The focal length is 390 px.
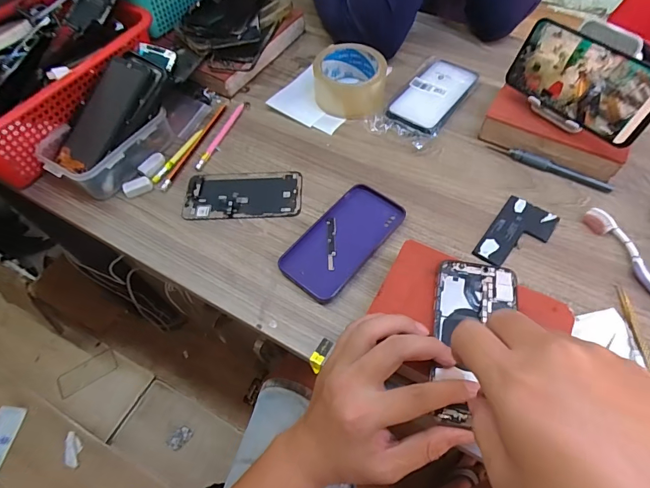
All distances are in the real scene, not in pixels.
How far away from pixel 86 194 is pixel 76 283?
2.100 ft

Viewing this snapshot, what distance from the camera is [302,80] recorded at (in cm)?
56.9

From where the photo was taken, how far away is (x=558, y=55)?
0.414 meters

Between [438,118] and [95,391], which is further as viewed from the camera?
[95,391]

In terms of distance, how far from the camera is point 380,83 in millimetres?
514

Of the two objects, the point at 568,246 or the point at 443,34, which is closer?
the point at 568,246

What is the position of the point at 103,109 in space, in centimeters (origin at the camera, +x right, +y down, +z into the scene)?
(-26.4, -16.1, 47.8)

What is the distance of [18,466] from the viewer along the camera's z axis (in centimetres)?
101.2

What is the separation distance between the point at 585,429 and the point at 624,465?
15 mm

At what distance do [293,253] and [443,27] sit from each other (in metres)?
0.477

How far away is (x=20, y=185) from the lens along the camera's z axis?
1.571ft

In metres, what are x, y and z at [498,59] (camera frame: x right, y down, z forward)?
(0.262, -0.277, 0.574)

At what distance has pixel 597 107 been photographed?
39.9 centimetres

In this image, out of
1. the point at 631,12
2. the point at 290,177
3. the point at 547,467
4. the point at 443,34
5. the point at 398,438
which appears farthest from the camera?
the point at 631,12

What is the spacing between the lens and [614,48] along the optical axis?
1.237 ft

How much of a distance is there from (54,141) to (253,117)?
240 millimetres

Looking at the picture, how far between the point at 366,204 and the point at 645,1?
953mm

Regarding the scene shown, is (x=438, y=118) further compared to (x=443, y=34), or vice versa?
(x=443, y=34)

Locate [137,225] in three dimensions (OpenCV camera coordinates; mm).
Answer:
(-213, -21, 453)

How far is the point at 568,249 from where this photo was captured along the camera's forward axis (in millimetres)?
403

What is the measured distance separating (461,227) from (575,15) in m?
1.965

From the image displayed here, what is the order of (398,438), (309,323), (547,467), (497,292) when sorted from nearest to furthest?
(547,467) < (398,438) < (497,292) < (309,323)

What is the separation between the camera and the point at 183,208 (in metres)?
0.463
